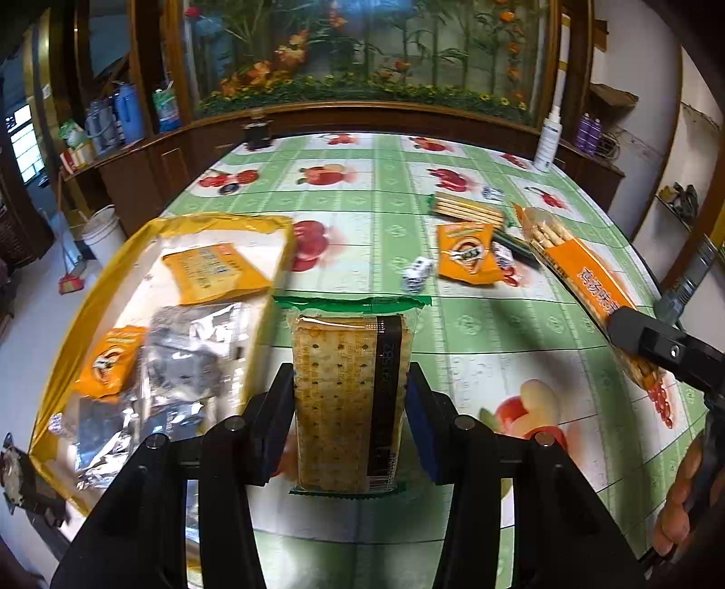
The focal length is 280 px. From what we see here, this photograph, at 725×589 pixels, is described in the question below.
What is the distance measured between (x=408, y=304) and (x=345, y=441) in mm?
61

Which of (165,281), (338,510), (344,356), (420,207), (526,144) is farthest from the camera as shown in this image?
(526,144)

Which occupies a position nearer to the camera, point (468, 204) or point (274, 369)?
point (274, 369)

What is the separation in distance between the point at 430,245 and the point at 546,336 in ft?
0.502

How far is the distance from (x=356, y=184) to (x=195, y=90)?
1.291 m

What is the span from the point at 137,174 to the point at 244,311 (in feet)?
4.909

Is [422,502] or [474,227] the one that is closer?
[422,502]

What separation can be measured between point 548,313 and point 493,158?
44.4cm

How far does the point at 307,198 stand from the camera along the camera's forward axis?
0.359 metres

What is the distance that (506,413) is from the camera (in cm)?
16.5

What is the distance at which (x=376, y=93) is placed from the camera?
3.331ft

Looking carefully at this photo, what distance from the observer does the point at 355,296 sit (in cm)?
24.0

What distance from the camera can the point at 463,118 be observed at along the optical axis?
100.8cm

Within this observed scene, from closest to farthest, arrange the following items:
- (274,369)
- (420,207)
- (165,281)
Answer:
(274,369), (165,281), (420,207)

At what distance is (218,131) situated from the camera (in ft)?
3.496

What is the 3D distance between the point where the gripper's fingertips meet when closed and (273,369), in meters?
0.086

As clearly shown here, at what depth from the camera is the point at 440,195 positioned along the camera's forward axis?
0.308m

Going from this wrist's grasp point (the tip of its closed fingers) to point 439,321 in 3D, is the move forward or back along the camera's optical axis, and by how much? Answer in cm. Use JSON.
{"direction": "forward", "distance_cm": 9.0}

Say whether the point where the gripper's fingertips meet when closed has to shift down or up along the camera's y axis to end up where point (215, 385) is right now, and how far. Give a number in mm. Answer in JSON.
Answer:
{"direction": "down", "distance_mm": 22}

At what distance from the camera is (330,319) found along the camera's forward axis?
0.342 ft

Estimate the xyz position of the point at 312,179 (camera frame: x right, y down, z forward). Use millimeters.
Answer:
(-56, -182, 401)

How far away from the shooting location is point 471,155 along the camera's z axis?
0.505 m

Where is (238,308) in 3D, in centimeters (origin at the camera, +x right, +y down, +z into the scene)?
(-7.3, 0.7, 17.4)

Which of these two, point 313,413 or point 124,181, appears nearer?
point 313,413

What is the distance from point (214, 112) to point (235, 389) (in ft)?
4.679

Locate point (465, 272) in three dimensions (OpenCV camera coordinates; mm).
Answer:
(107, -23, 242)

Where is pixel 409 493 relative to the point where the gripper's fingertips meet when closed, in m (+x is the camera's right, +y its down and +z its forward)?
(0.037, 0.082, 0.004)
